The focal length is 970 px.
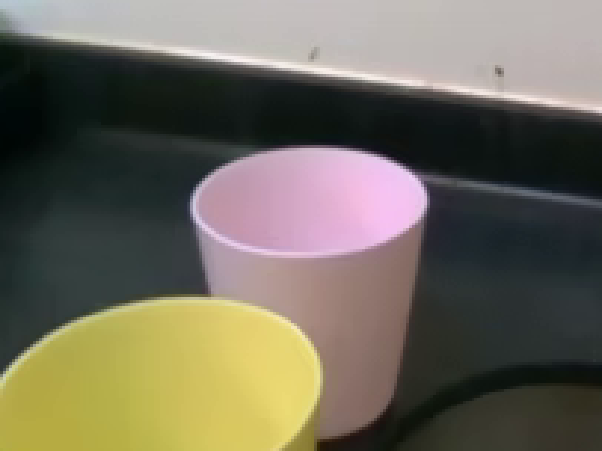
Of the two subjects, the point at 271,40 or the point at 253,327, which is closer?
the point at 253,327

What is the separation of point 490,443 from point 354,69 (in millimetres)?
237

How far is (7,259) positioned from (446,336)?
0.197m

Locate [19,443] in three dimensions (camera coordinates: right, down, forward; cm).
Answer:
(-6.3, 5.1, 25.3)

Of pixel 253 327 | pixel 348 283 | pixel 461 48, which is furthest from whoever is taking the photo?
pixel 461 48

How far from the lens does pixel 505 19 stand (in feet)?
1.528

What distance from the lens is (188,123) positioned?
549mm

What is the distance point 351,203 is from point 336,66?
17.3 cm

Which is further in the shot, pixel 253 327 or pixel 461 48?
pixel 461 48

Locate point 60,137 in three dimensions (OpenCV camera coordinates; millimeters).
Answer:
(-122, -47, 565)

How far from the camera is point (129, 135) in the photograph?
0.565 metres

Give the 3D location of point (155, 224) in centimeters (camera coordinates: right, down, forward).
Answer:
(-6.3, -0.1, 48.2)

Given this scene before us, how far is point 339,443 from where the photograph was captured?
342 mm

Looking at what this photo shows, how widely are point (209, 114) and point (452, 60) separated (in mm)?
136

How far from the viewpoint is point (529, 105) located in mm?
475

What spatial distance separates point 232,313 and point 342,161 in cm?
9.4

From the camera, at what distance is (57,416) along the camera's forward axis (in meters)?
0.267

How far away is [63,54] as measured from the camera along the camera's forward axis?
1.829ft

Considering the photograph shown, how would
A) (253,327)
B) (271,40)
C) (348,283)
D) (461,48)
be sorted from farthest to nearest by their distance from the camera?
(271,40)
(461,48)
(348,283)
(253,327)

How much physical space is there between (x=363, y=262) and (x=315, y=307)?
20mm

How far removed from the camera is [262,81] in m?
0.521

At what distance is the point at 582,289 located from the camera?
41.0cm
